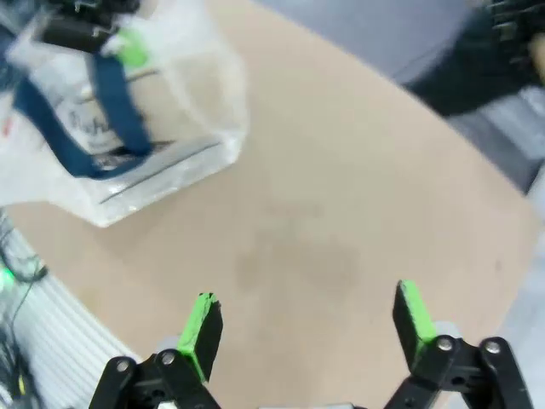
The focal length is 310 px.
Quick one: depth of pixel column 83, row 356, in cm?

61.4 cm

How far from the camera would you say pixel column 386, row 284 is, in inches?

16.2 in

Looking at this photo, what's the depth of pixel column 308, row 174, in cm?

44.3 cm

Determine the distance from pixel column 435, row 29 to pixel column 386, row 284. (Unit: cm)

180.8 cm

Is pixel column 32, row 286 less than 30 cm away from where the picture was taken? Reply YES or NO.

NO

